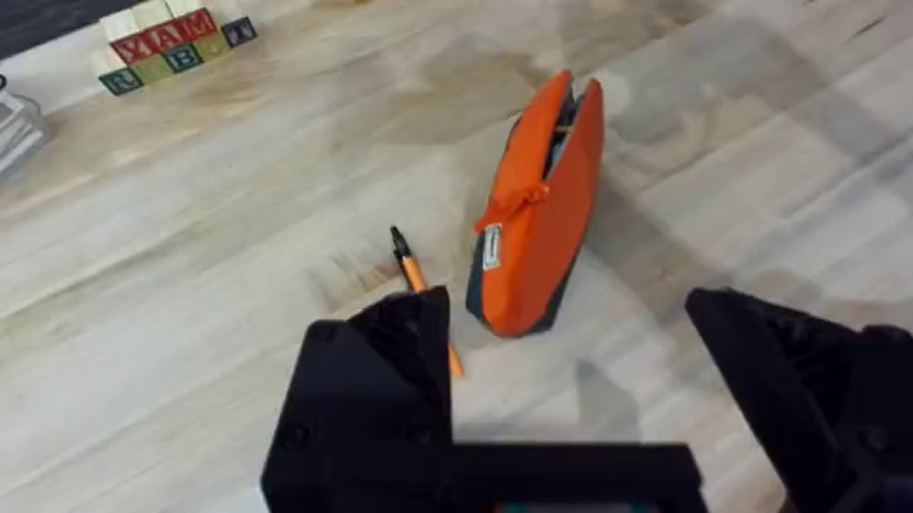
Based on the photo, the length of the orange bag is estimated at 0.213 m.
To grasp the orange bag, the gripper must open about 0.081 m.
